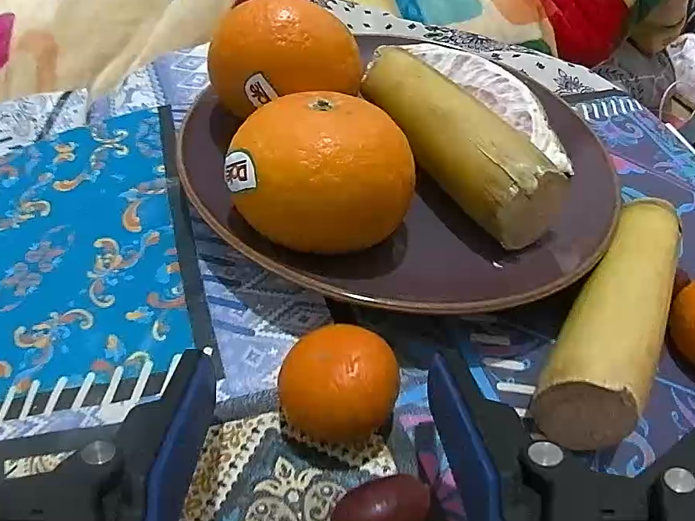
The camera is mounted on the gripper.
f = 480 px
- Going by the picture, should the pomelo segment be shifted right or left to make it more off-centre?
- Right.
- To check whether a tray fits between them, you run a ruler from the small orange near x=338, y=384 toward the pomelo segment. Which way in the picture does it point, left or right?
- Right.
